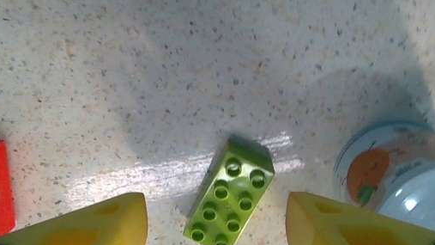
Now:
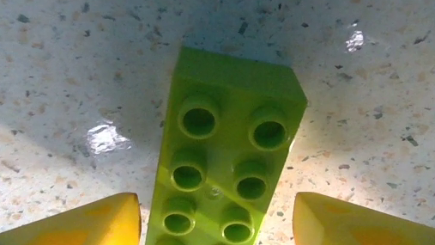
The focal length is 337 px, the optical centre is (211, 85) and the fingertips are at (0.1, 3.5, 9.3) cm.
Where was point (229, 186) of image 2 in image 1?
[235, 203]
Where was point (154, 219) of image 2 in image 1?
[199, 210]
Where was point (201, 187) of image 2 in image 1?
[223, 201]
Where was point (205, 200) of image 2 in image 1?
[222, 209]
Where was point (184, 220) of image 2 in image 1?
[212, 214]
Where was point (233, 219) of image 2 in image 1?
[233, 219]
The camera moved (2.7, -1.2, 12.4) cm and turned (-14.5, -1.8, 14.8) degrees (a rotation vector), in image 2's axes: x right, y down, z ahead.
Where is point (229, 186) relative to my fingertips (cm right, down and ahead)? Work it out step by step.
Match in image 1: (235, 203)
Lens distortion: small
With the camera's turn undone = (235, 203) rotated by (14.5, 1.8, -14.8) degrees = (261, 104)
Shift in y = 104 - 186 = -82 px
Pixels from centre = 104 - 85 = 19 px
Depth = (focal length * move down - pixels from centre * move ahead) / shift = (337 * (-1.2) - 19 * 12.4) / (-82) = (-404.4 - 235.6) / (-82) = -640 / (-82) = 7.8 cm
Right of the camera = (x - centre x) * depth / focal length = (229 - 211) * 7.8 / 337 = 0.4 cm
Down from the camera = (y - centre y) * depth / focal length = (186 - 85) * 7.8 / 337 = 2.3 cm
From the fingertips = (right, down, depth) - fingertips = (0.4, 2.3, 7.8) - (0.1, 3.5, 9.3) = (0.3, -1.2, -1.5) cm
Between the fingers? maybe
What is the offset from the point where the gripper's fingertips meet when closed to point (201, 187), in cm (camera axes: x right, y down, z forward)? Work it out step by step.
Match in image 1: (223, 201)
Lens distortion: small
With the camera's turn undone = (223, 201) rotated by (14.5, 1.8, -14.8) degrees = (250, 105)
Shift in y = 105 - 187 = -82 px
Pixels from centre = 105 - 85 = 20 px
Depth = (focal length * move down - pixels from centre * move ahead) / shift = (337 * (-1.2) - 20 * 12.4) / (-82) = (-404.4 - 248) / (-82) = -652.4 / (-82) = 8.0 cm
Right of the camera = (x - centre x) * depth / focal length = (201 - 211) * 8.0 / 337 = -0.2 cm
Down from the camera = (y - centre y) * depth / focal length = (187 - 85) * 8.0 / 337 = 2.4 cm
From the fingertips = (right, down, depth) - fingertips = (-0.2, 2.4, 8.0) - (0.1, 3.5, 9.3) = (-0.3, -1.1, -1.3) cm
Between the fingers? maybe
